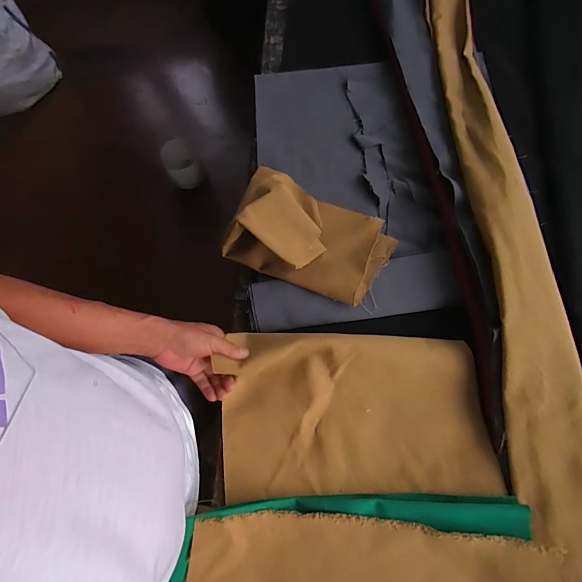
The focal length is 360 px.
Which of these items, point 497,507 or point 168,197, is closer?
point 497,507

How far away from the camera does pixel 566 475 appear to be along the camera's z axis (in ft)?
1.515

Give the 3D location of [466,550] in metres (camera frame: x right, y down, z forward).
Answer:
(0.224, 0.331, 0.464)

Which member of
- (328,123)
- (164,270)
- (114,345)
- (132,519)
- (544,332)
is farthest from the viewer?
(164,270)

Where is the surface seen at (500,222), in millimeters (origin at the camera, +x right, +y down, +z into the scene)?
(308, -101, 533)

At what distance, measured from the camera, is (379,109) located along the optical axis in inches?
27.36

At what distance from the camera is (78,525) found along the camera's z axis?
23.1 cm

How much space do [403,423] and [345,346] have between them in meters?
0.142

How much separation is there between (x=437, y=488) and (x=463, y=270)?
12.27 inches

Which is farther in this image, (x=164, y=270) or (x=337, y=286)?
(x=164, y=270)

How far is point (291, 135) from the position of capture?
0.673 metres

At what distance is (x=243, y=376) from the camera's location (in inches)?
21.34

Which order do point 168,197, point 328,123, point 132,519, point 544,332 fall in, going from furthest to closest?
1. point 168,197
2. point 328,123
3. point 544,332
4. point 132,519

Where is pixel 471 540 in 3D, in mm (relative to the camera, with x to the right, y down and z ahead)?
(230, 318, 463)

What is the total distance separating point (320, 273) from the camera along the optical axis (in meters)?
0.569

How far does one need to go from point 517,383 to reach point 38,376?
1.757ft

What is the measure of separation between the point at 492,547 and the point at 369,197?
531 millimetres

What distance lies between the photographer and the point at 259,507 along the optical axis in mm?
483

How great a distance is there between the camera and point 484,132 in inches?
23.44

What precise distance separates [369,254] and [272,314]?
18.0 centimetres

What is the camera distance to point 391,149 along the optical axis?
2.177 feet

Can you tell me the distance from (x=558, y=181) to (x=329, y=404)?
0.554 meters

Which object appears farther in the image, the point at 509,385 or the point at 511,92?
the point at 511,92
